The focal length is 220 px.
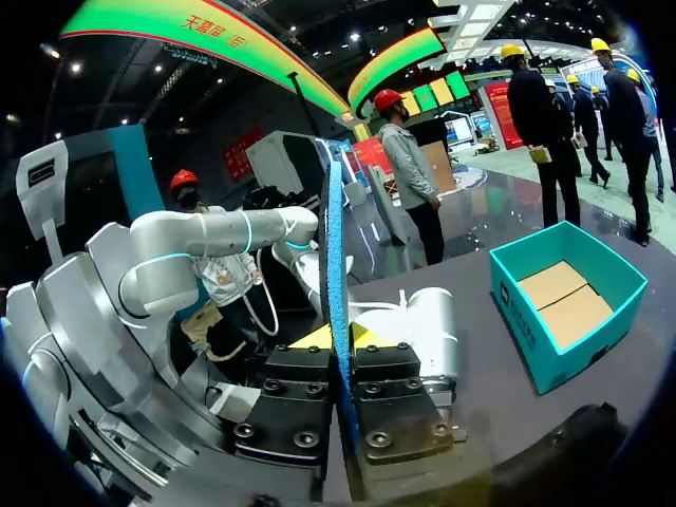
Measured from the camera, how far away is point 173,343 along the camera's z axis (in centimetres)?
81.0

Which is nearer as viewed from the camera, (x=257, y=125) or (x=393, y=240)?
(x=393, y=240)

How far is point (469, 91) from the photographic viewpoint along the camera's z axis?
5191mm

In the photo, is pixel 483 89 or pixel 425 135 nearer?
pixel 425 135

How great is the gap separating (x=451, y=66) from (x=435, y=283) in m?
7.894

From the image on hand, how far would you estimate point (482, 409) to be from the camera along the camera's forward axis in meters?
0.272

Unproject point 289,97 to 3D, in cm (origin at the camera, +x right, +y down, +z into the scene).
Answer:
(-151.5, -413.7, 527.7)

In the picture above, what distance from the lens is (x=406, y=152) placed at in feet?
4.724

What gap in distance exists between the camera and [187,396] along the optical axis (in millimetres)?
499

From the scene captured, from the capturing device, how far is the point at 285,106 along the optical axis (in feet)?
17.444

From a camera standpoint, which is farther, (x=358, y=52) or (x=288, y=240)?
(x=358, y=52)

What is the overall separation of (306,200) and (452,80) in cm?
661.0

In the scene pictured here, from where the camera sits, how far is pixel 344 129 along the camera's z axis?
256.73 inches

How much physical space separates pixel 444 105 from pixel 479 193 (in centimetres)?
399.3

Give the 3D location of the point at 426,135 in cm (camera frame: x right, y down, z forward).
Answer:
(189.4, -245.4, 445.2)

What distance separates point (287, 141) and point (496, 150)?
667.6 centimetres

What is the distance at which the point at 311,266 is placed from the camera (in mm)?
578

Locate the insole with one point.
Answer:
(335, 275)
